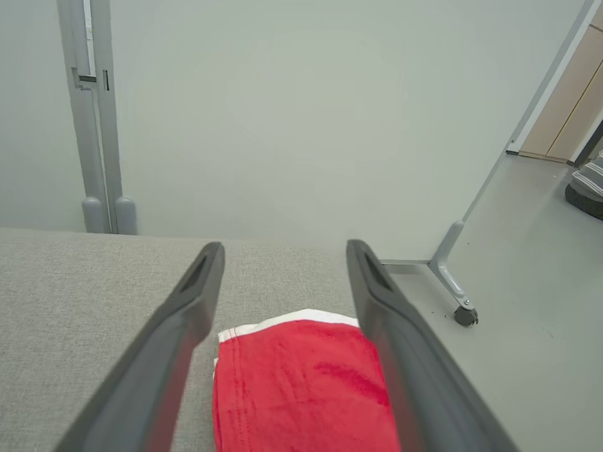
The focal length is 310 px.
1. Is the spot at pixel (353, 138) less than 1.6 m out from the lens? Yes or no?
yes
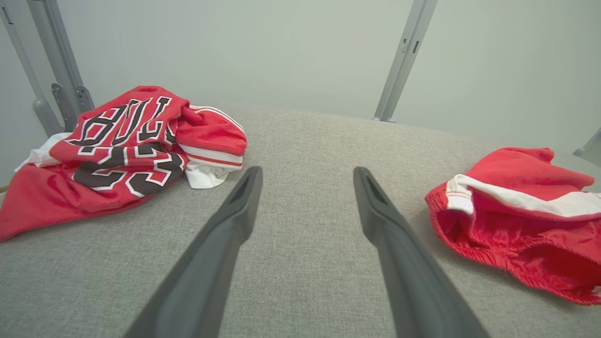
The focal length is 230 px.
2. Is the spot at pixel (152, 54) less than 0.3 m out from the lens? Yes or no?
no
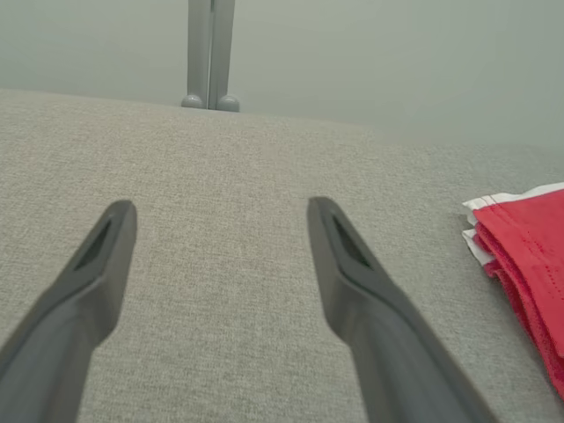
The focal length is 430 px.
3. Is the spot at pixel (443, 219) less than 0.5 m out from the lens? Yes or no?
yes
